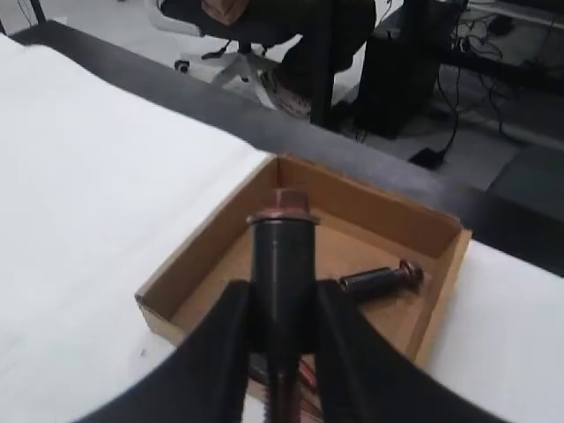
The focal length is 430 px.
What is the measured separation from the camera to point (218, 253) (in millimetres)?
371

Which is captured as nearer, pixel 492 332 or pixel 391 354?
pixel 391 354

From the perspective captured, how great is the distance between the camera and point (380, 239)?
0.40 m

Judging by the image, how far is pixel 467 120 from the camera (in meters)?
1.92

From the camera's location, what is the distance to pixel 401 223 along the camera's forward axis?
0.38 metres

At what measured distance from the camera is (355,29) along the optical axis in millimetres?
1222

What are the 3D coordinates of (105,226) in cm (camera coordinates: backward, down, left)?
(-41.3, 3.2, 16.8)

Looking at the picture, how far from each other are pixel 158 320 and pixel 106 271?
0.311ft

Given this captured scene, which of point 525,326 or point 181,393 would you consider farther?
point 525,326

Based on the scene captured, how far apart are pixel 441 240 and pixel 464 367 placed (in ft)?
0.34

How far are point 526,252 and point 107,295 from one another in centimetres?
36.4

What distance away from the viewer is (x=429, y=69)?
160.2 centimetres

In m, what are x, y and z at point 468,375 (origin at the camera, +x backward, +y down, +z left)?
(-0.299, 0.125, -0.127)

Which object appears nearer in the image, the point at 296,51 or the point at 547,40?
the point at 547,40

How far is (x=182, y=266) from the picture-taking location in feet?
1.11

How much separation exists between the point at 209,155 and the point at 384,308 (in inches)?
10.69

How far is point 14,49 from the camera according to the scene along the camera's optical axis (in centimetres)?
75.6
